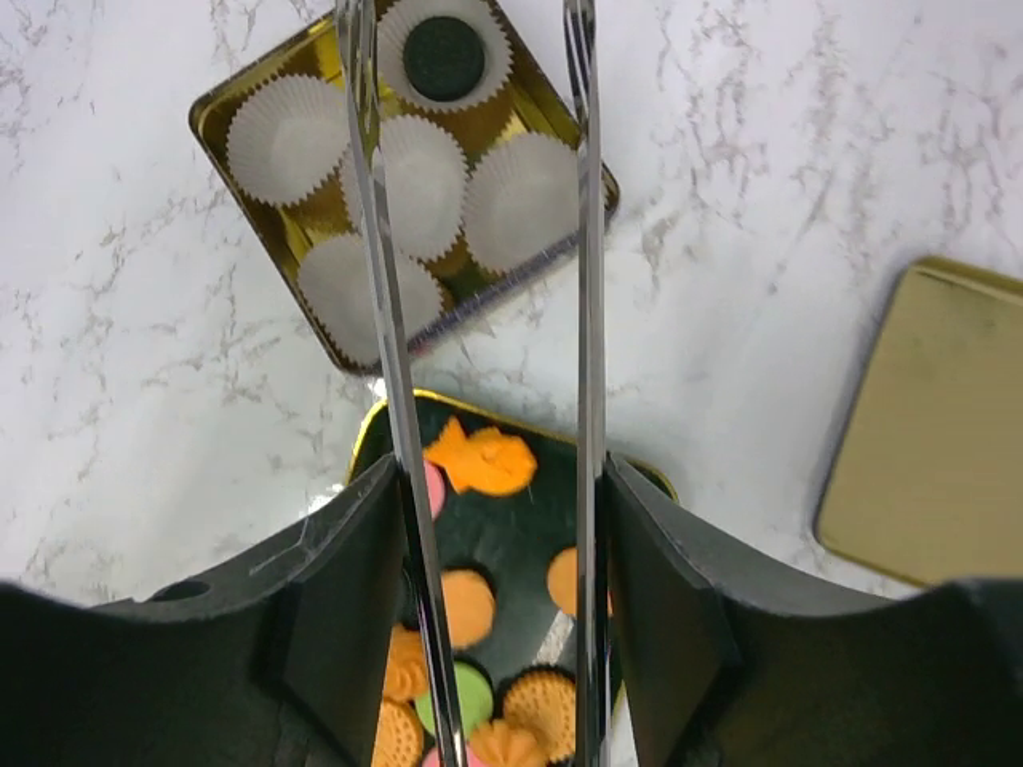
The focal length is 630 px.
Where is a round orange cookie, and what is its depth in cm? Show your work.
Location: (470, 606)
Opposite edges: (465, 570), (475, 642)
Size in pixels = sqrt((475 - 465)^2 + (642 - 570)^2) = 73 px
True size ≈ 4.0 cm
Depth = focal length * true size / size in pixels = 630 * 4.0 / 73 = 34.5 cm
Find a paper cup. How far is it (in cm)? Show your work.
Location: (290, 128)
Opposite edges: (286, 77), (288, 213)
Size in pixels = sqrt((288 - 286)^2 + (213 - 77)^2) = 136 px
True size ≈ 7.7 cm
Depth = focal length * true size / size in pixels = 630 * 7.7 / 136 = 35.7 cm
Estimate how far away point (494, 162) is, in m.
0.34
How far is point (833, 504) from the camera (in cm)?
34.8
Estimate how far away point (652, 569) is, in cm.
9.4
